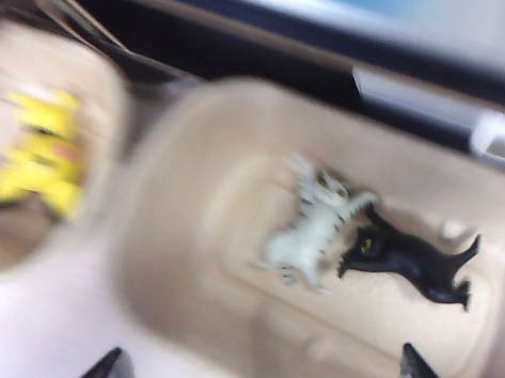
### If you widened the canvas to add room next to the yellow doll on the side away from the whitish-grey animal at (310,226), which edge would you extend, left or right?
Left.

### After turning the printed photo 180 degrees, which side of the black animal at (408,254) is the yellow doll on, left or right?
Right.

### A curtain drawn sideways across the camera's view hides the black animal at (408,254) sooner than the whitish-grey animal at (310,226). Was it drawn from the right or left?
Right.

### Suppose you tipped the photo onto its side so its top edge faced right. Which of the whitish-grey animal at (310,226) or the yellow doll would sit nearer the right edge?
The yellow doll.

